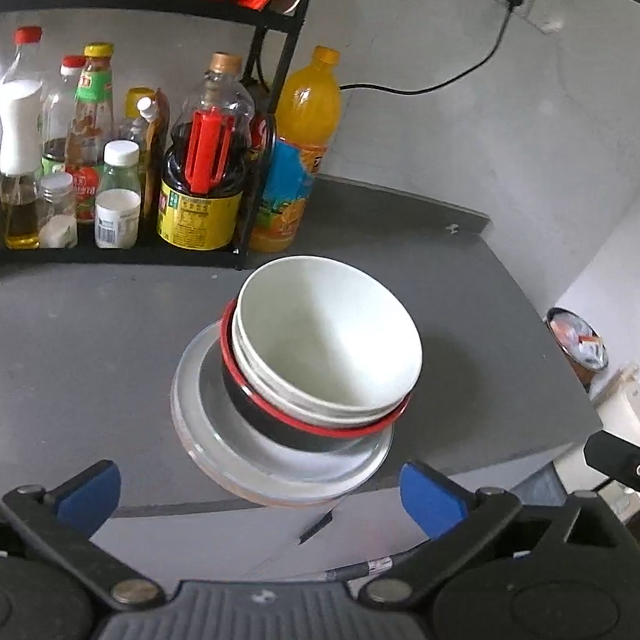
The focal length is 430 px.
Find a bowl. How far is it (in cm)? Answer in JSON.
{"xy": [323, 333], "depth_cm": 39.2}
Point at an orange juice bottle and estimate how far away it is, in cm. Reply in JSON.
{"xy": [310, 99], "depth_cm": 41.3}
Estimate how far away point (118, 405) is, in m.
0.390
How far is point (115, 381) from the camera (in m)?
0.404
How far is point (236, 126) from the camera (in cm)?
42.3
